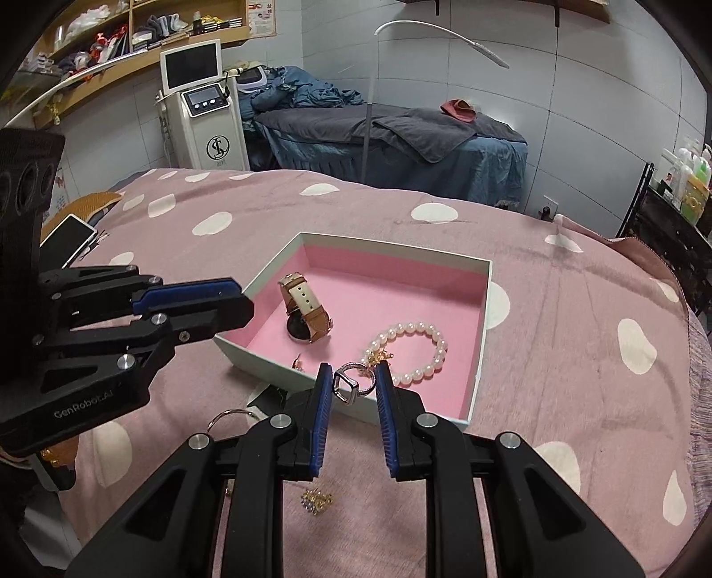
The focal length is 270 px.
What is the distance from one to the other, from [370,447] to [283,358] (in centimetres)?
10.8

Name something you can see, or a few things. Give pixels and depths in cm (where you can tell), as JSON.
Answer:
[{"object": "gold brooch", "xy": [317, 500], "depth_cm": 13.7}, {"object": "pearl bracelet", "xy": [414, 351]}, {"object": "silver ring", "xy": [354, 383]}, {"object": "tan strap", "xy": [307, 311], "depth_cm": 20.6}, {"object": "bangle", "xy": [229, 416]}, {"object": "machine", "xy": [209, 120], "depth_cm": 102.1}]

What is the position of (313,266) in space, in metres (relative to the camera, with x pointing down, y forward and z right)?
(-0.039, 0.314, -0.050)

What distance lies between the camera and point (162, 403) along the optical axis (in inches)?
7.41

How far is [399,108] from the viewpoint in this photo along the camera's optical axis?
131.2 cm

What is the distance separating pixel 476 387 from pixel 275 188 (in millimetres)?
467

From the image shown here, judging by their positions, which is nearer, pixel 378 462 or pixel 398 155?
pixel 378 462

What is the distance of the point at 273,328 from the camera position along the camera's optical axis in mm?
255

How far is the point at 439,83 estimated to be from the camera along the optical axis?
1.111 metres

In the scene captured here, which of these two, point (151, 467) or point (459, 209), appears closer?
point (151, 467)

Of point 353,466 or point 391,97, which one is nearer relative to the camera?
point 353,466

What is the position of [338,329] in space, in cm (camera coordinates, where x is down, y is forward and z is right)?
(2.7, 24.7, -1.6)

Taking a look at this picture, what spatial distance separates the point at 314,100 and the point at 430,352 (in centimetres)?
174.5

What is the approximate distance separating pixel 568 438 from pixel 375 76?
208.8 cm

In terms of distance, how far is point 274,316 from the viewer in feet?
0.874

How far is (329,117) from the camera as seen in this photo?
42.75 inches

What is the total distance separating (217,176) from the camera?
52.9cm

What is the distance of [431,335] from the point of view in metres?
0.227
